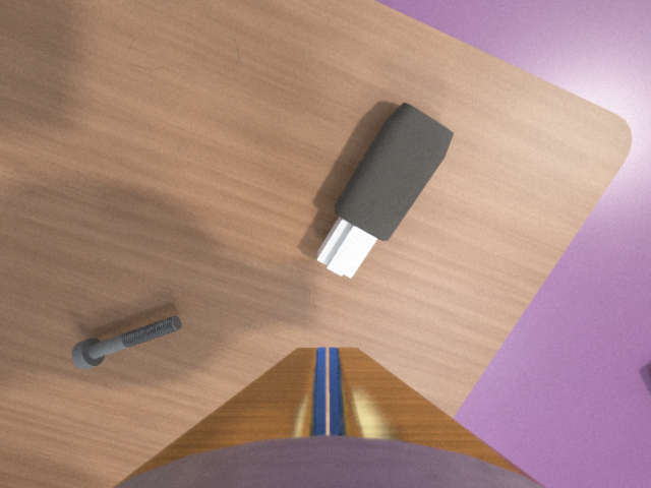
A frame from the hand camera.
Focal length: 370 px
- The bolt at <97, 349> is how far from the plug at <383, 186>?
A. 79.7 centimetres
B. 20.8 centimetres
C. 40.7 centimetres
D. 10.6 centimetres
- D
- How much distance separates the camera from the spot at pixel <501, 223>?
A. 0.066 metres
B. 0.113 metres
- B
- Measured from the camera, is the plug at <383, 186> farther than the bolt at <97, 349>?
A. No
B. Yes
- A
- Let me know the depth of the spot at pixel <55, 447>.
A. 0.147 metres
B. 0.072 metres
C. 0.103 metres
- A
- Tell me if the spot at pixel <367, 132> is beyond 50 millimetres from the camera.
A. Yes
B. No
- A
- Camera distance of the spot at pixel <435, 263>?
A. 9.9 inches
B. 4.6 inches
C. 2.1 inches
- B
